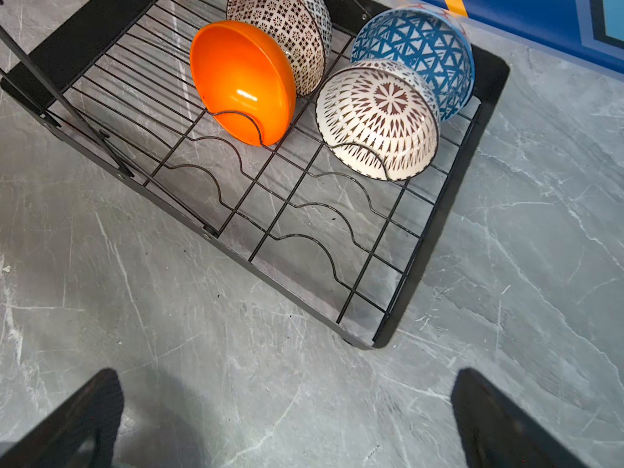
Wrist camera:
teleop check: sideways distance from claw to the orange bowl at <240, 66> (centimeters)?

left by 4.7

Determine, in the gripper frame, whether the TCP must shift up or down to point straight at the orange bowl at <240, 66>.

up

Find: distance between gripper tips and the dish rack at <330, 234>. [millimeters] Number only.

232

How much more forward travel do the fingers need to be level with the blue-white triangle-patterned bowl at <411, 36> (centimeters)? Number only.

30.1

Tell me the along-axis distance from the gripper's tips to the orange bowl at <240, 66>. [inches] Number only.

11.0

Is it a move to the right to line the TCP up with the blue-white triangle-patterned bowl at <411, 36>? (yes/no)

Yes

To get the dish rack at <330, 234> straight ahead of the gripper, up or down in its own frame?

down

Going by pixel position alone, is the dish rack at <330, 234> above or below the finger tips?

Above

